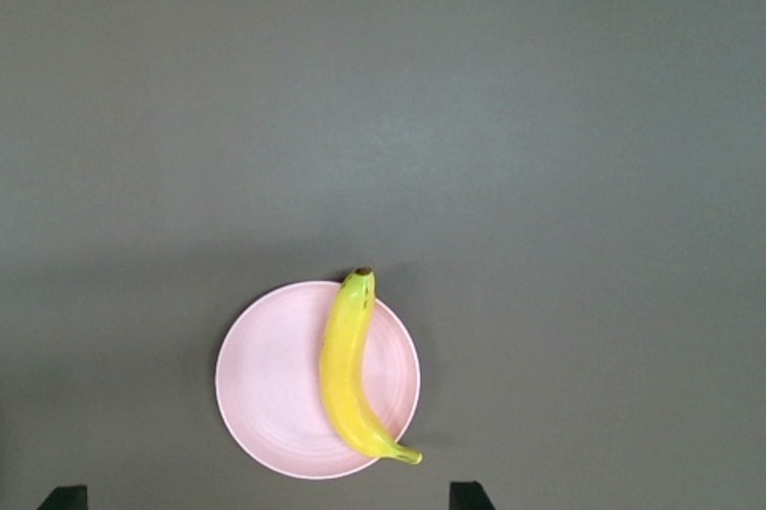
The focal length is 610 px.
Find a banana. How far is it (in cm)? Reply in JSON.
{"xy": [349, 412], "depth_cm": 58.9}
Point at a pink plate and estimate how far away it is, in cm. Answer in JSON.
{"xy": [269, 357], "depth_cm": 60.3}
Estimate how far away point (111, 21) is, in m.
0.57
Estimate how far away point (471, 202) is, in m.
0.60
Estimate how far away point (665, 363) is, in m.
0.62
